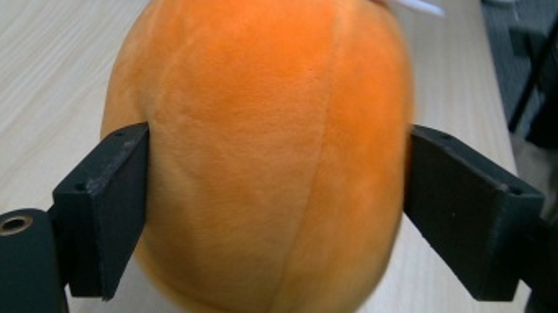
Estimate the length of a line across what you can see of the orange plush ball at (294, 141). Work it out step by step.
Actual span ≈ 8.1 cm
Endpoints: (104, 122), (406, 153)
Span in the image = √((406 − 104)² + (153 − 122)²) = 304 px
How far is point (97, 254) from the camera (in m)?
0.064
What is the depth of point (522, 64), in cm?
115.7
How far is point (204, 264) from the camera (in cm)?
7.9
